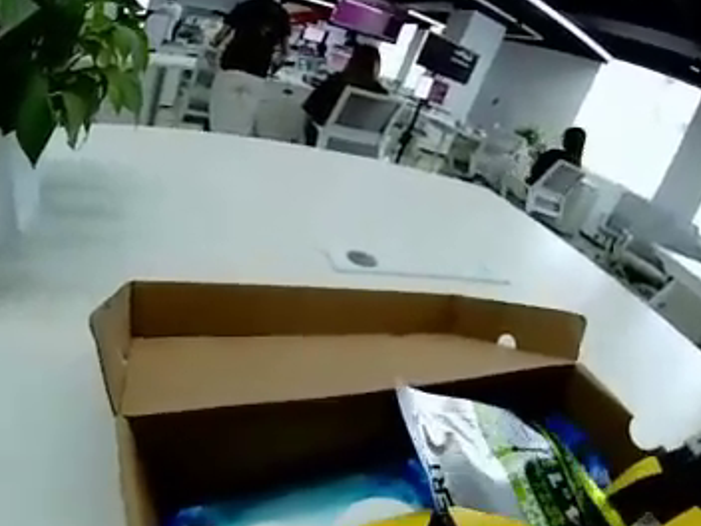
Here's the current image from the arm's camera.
is point (239, 10) nearer to camera compared to point (514, 216)
True or false?
False.
is point (640, 313) nearer to camera compared to point (349, 168)
True or false?
True.
is point (383, 88) nearer to camera compared to point (373, 435)
True or false?
False.
How far is point (640, 313) to point (239, 10)? A rough figure will do.
Around 271 cm.
What's the distance from my viewpoint to point (431, 385)? A rough figure will do.
Around 21 cm.
Point (514, 216) and point (431, 385): distance? A rough figure will do.
Around 94 cm.
Distance between point (349, 168) and point (383, 88) please
A rough figure will do.
Around 190 cm.
